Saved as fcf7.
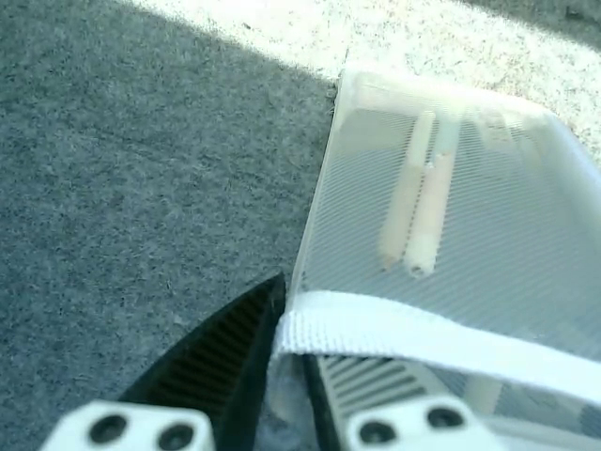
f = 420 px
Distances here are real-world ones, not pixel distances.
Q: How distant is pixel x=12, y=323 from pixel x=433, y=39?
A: 12.6 inches
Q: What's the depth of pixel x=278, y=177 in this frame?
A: 10.6 inches
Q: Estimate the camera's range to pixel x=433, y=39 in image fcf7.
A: 10.6 inches
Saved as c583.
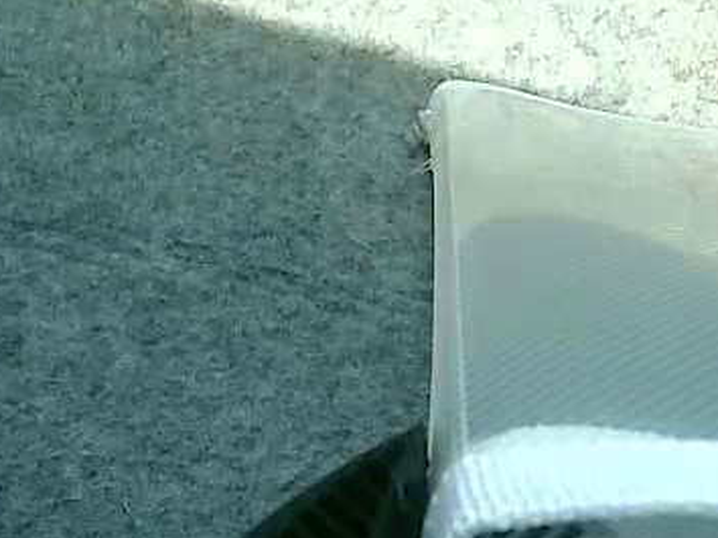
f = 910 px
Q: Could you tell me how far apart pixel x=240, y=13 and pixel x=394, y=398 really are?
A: 5.2 inches
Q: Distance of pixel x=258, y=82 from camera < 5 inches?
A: no
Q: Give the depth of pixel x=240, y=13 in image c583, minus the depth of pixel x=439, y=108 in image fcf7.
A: 1.9 inches
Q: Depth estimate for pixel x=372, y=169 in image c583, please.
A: 11.7 inches
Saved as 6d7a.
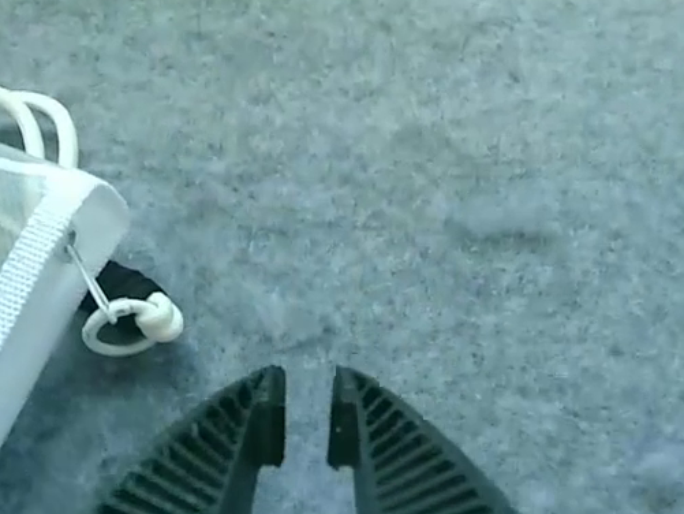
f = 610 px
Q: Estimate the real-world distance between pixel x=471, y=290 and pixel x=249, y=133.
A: 3.8 inches
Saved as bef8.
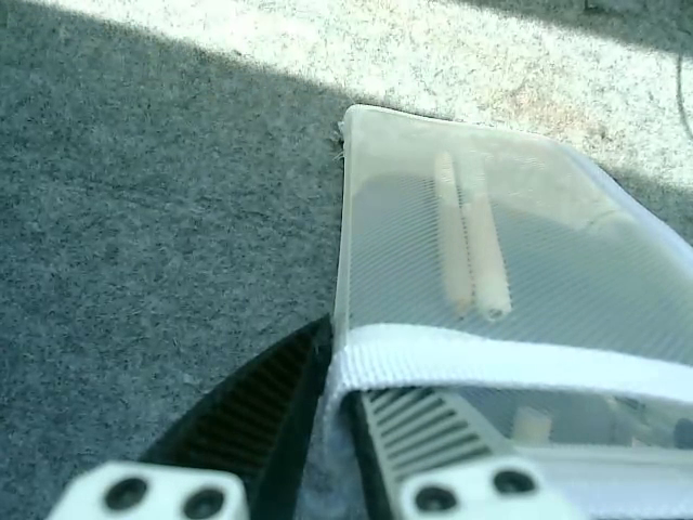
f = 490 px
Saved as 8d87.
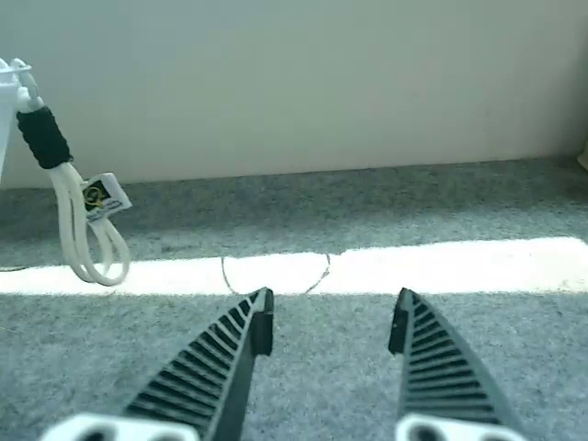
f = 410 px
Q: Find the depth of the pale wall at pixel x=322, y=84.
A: 17.3 inches
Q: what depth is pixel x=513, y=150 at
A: 19.1 inches
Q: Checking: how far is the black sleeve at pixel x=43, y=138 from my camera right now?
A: 8.2 inches
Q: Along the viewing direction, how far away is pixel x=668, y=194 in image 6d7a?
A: 8.3 inches
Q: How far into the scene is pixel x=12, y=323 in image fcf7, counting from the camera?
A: 10.6 inches
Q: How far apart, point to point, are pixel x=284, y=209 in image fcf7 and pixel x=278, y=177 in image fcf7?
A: 0.8 inches
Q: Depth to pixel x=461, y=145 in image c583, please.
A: 10.9 inches
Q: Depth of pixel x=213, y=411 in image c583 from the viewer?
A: 11.6 inches
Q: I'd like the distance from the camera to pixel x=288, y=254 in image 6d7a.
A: 7.9 inches
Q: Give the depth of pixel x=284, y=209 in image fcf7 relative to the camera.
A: 10.6 inches
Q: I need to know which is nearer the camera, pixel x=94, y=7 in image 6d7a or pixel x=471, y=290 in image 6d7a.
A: pixel x=471, y=290 in image 6d7a
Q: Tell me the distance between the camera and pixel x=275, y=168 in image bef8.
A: 11.2 inches
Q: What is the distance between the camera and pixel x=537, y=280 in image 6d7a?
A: 7.8 inches
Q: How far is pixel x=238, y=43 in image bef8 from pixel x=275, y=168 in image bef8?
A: 2.9 inches
